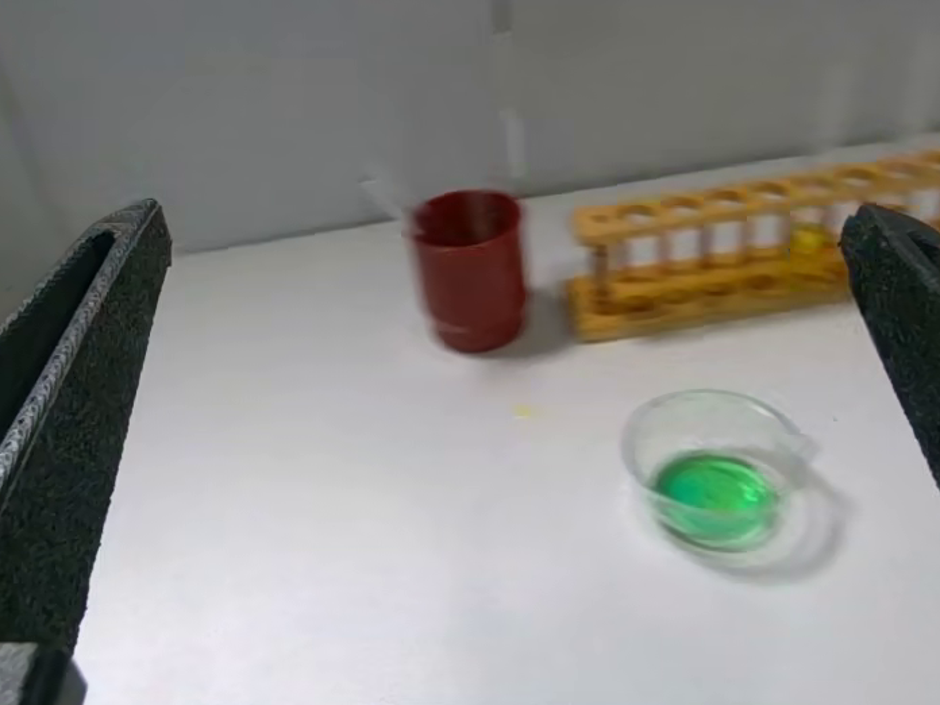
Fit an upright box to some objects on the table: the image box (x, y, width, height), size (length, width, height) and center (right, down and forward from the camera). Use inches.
- clear glass bowl: [623, 389, 191, 163]; [4.1, 3.7, 1.0]; [5.3, 2.1, 19.0] in

